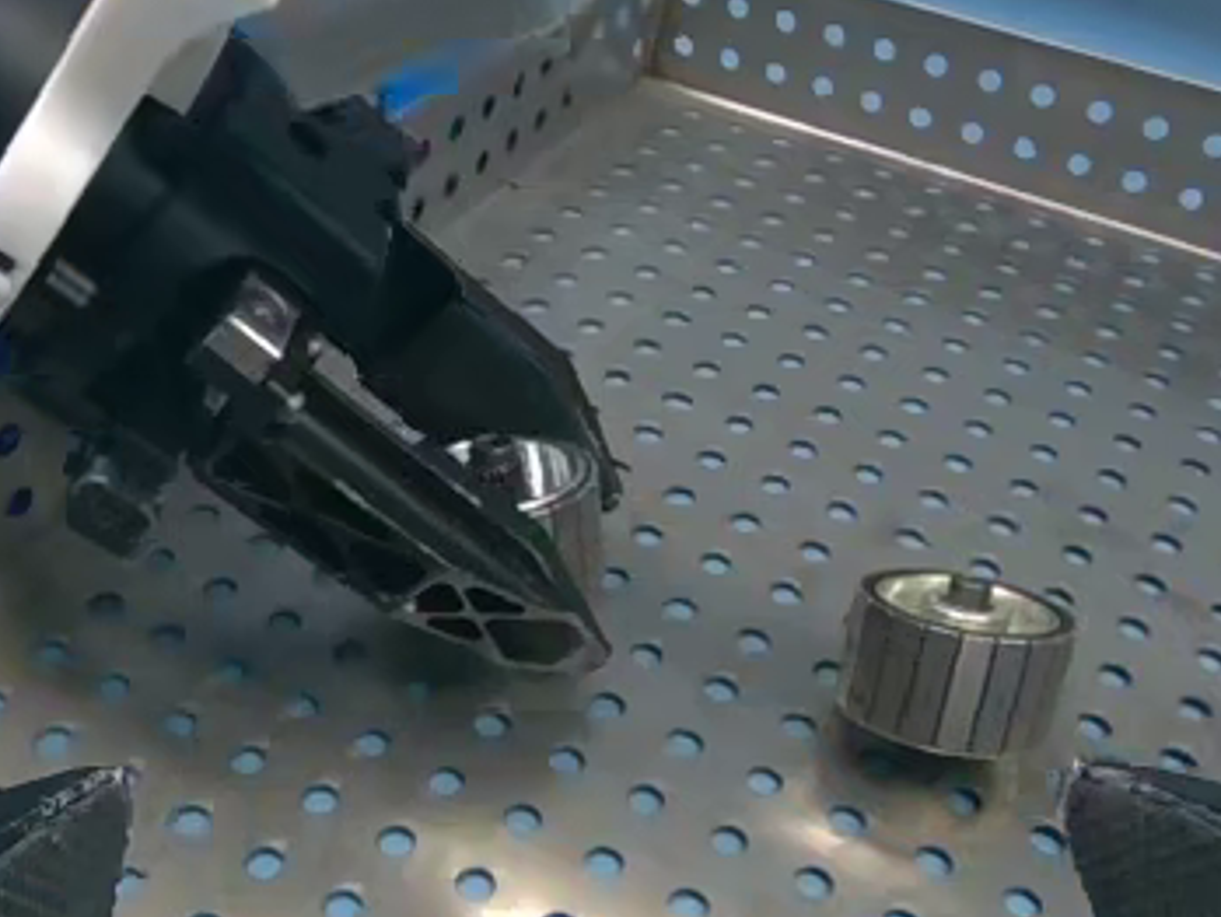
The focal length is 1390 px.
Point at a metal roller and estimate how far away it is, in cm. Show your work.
Pixel: (960, 656)
Edge pixels: (846, 638), (1057, 690)
Apparent size = sqrt((1057 - 846)^2 + (690 - 638)^2) = 217 px
Actual size: about 3.6 cm
Distance from the camera = focal length * actual size / apparent size = 1390 * 3.6 / 217 = 23.1 cm
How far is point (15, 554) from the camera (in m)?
0.27
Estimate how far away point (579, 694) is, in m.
0.25
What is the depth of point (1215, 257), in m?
0.38
